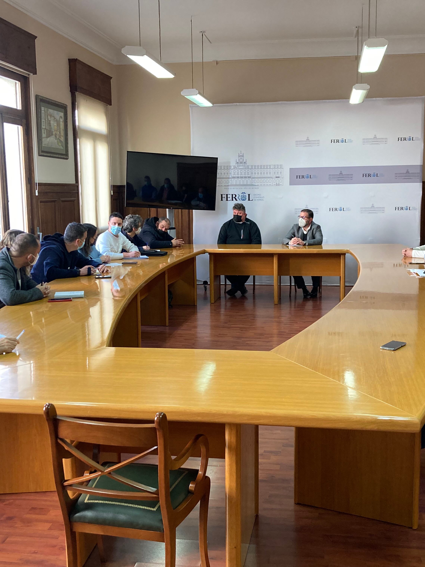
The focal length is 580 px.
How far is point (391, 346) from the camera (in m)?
2.723
